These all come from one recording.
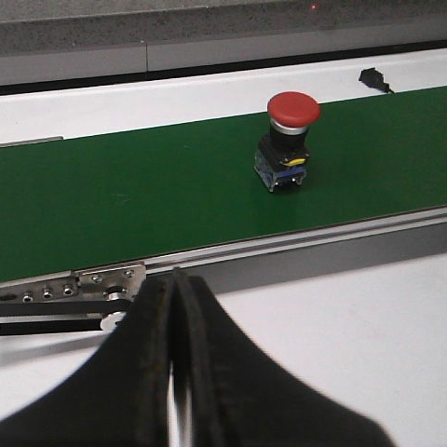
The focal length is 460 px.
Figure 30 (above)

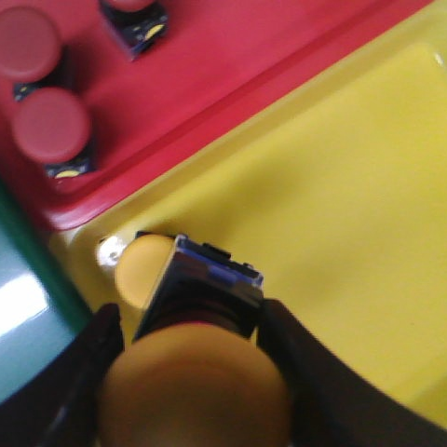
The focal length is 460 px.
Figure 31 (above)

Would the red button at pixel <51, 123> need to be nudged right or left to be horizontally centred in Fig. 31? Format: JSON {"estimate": "right"}
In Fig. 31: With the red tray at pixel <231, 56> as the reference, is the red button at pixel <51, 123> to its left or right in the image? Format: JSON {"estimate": "left"}
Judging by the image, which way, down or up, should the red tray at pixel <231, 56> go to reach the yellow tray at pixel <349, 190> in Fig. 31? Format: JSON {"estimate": "down"}
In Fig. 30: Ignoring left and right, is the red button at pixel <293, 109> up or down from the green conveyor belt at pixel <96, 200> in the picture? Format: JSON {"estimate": "up"}
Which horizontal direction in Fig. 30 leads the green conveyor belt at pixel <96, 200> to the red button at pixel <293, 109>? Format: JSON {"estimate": "right"}
